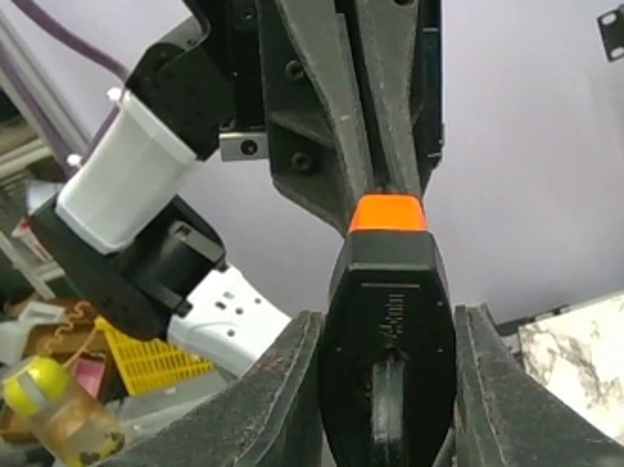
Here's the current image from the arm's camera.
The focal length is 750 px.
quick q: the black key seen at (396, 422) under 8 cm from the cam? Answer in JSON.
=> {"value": false}
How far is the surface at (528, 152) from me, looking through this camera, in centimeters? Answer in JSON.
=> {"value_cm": 74.0}
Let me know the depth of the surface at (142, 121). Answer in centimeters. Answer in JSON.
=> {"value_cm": 41.7}
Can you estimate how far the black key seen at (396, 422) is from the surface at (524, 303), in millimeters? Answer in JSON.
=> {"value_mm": 773}
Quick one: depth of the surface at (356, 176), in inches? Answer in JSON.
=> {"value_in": 7.6}
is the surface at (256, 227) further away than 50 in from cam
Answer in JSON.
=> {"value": false}
